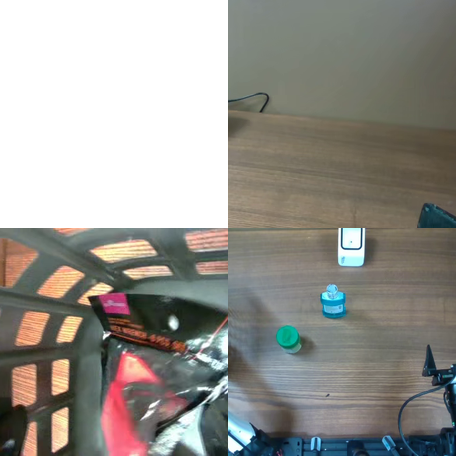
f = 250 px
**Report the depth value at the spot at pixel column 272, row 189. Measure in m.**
0.37 m.

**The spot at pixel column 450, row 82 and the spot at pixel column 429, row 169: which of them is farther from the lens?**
The spot at pixel column 450, row 82 is more distant.

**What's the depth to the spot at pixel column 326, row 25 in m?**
0.57 m or so.

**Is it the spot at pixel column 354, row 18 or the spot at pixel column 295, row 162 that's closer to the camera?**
The spot at pixel column 295, row 162.

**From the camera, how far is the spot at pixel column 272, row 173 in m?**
0.41 m.

